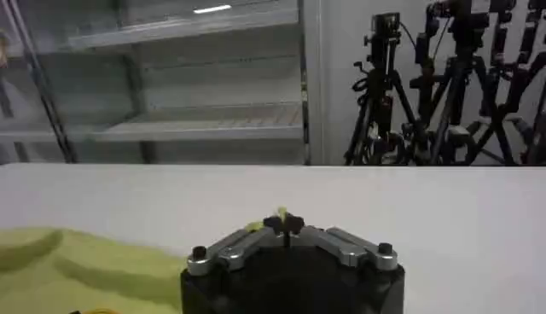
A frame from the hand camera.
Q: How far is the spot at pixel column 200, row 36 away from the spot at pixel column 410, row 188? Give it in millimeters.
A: about 1198 millimeters
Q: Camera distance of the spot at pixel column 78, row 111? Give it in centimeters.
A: about 113.6 centimeters
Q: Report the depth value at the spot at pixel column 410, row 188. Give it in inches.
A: about 16.4 inches
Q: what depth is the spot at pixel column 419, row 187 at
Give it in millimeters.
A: about 419 millimeters
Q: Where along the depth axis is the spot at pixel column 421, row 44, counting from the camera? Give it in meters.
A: about 0.911 meters
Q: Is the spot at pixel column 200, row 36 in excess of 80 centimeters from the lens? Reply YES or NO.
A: YES
